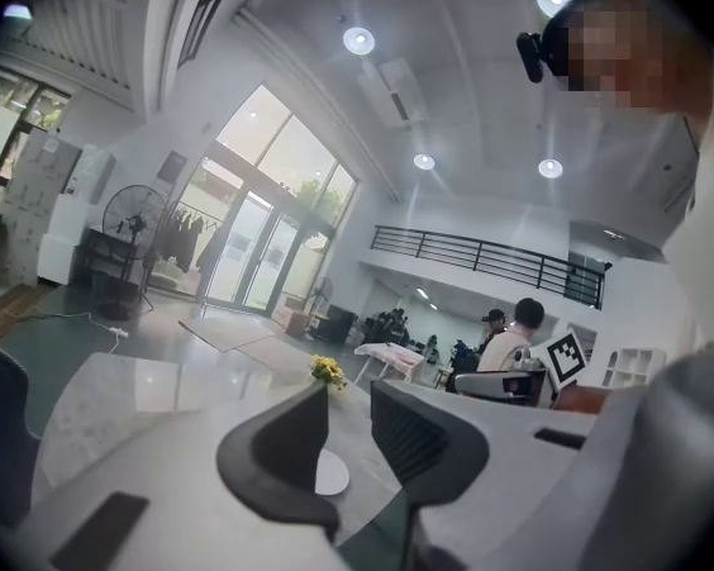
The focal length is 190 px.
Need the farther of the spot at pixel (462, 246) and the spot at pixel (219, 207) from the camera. The spot at pixel (462, 246) is further away.
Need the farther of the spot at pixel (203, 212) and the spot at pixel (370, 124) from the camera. The spot at pixel (370, 124) is further away.
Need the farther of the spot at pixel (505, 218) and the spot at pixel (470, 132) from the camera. The spot at pixel (505, 218) is further away.
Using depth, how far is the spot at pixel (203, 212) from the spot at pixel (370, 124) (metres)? They're about 4.2 metres apart.
